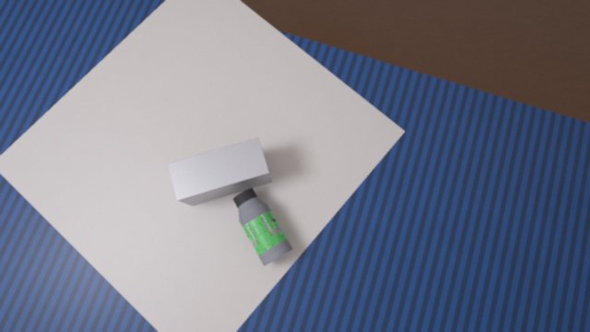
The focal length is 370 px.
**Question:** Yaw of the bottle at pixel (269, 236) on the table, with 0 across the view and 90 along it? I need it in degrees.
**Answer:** 60 deg

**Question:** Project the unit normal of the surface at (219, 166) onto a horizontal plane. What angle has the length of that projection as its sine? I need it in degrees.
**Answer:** 0 deg

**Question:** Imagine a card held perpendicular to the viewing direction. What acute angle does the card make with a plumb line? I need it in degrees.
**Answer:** 78 deg

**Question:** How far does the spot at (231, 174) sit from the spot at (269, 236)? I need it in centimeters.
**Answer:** 9cm

